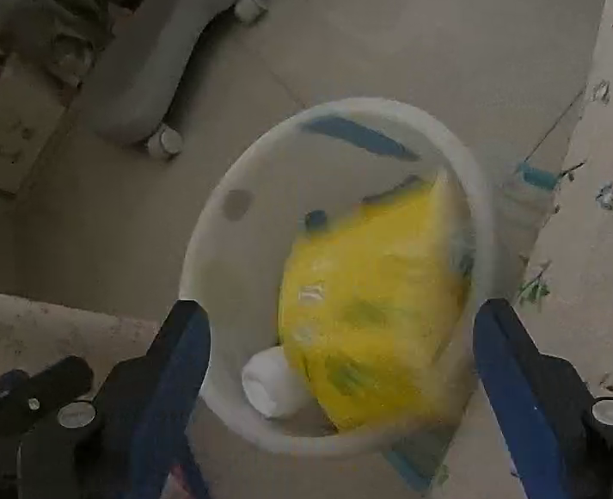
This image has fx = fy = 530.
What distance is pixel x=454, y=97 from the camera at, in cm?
It's about 61.2 cm away.
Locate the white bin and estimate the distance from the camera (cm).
x=219, y=207, 31.6 cm
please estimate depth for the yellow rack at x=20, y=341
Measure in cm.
I'd need a view that shows the yellow rack, and this one doesn't.
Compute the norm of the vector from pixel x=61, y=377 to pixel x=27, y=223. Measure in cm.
That's roughly 147.2 cm.
